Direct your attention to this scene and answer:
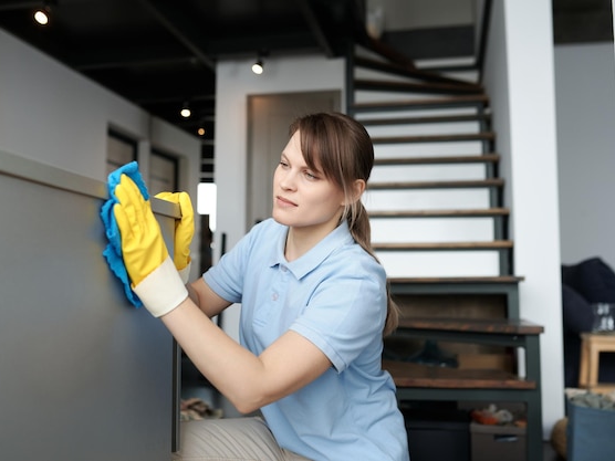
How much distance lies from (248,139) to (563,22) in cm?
318

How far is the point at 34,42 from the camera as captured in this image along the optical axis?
4.85 meters

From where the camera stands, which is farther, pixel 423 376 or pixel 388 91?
pixel 388 91

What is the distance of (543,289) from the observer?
9.62 ft

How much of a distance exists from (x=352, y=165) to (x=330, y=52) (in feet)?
13.0

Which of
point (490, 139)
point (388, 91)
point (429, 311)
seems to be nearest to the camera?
point (429, 311)

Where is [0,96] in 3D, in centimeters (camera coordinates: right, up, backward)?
(-221, 96, -436)

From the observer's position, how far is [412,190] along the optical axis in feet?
13.5

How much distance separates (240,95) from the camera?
5207 millimetres

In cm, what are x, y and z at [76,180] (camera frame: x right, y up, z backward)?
(-28, 6, -75)

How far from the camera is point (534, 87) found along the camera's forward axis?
10.2ft

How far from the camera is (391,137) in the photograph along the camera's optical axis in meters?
4.21

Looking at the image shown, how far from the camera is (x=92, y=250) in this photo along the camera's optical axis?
0.79 m

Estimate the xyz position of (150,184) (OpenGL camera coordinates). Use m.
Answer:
(-1.73, 0.51, -6.70)

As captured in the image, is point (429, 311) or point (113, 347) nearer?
point (113, 347)

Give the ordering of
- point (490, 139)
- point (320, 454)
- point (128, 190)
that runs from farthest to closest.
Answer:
point (490, 139) > point (320, 454) > point (128, 190)

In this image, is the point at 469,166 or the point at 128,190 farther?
the point at 469,166

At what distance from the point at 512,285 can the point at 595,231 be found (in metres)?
3.17

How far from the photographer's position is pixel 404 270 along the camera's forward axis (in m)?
3.59

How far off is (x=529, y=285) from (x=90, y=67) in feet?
13.7

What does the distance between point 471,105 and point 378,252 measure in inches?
63.0

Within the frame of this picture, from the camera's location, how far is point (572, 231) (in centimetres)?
560

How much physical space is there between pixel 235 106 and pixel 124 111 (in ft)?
4.81
